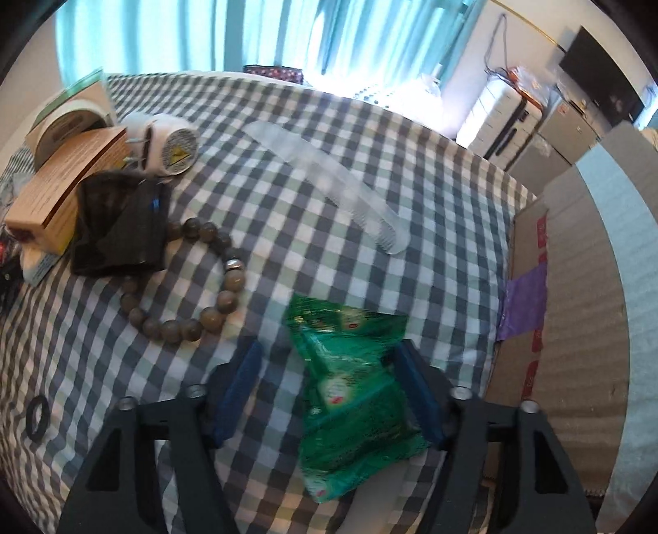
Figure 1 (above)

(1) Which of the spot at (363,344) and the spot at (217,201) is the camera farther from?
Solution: The spot at (217,201).
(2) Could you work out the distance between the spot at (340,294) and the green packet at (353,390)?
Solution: ~0.052 m.
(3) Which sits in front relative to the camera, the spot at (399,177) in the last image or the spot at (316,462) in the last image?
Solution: The spot at (316,462) in the last image.
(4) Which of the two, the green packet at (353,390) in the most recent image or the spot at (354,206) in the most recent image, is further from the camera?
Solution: The spot at (354,206) in the most recent image.
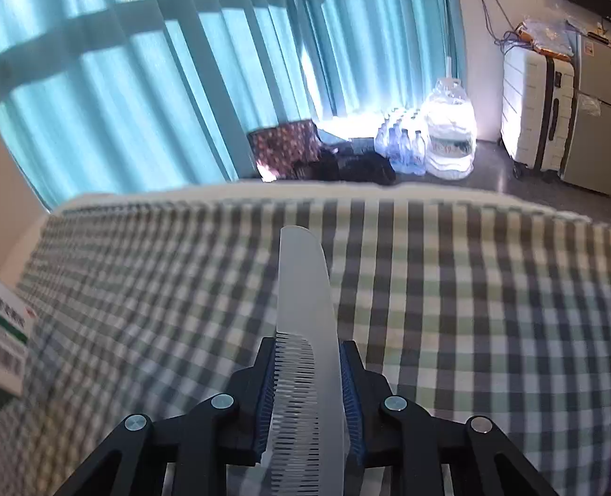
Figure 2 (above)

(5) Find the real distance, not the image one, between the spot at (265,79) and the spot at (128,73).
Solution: ~0.814 m.
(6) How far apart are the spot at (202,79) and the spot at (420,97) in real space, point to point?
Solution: ~1.210 m.
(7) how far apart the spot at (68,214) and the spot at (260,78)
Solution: ~1.203 m.
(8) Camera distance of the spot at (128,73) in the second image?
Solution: ~0.635 m.
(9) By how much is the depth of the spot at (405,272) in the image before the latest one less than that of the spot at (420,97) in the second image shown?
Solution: 1.320 m.
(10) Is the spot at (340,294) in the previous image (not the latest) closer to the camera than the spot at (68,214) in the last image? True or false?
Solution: True.
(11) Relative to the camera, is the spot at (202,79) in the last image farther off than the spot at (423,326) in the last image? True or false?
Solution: True.
